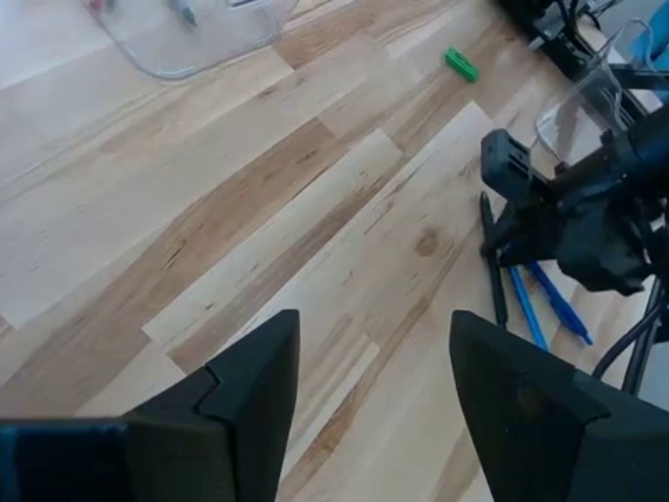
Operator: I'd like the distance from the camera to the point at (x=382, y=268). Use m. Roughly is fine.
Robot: 0.38 m
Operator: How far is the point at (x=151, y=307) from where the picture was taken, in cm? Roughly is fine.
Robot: 29 cm
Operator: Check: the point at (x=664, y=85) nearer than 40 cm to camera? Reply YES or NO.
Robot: NO
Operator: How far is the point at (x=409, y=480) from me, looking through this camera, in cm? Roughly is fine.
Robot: 32 cm
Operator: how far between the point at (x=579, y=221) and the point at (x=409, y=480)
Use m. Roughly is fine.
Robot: 0.23 m
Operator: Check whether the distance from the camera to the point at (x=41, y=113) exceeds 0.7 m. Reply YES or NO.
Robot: NO
